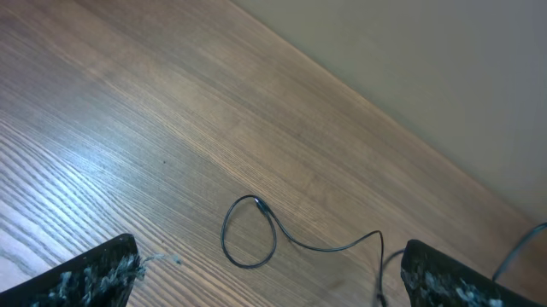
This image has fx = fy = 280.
1. Say how much deeper point (467,74) sits than point (100,265). Answer in m. Answer in a sentence.
The extra depth of point (467,74) over point (100,265) is 0.48m.
2. From where this photo was taken, how far away is point (426,169)? Answer in m. Answer in a sentence.
The camera's distance to point (426,169) comes out to 0.63m.
3. how far between point (467,74) and point (100,265)
Answer in m. Answer in a sentence.
The direct distance between point (467,74) and point (100,265) works out to 0.67m.
4. Check whether the distance from the camera to point (526,175) is below 0.3m. Yes or no?
no
5. quick check: point (93,188) or point (461,41) closer to cam? Answer in a sentence.
Of point (93,188) and point (461,41), the shallower in depth is point (93,188).
